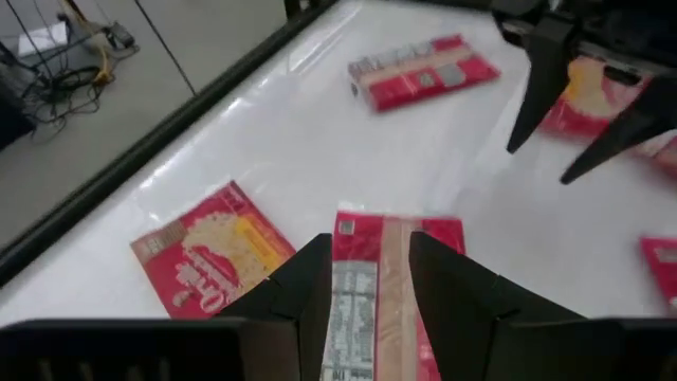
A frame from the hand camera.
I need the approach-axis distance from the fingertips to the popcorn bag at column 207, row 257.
About 14.6 cm
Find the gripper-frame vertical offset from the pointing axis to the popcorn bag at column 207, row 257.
8.8 cm down
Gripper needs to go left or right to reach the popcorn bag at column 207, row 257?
Left
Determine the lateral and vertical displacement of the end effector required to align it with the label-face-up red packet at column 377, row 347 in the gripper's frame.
1.3 cm right, 11.5 cm down
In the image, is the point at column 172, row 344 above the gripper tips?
No
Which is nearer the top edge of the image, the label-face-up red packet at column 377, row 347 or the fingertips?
The fingertips
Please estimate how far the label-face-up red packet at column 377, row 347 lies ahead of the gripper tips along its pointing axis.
About 7.9 cm
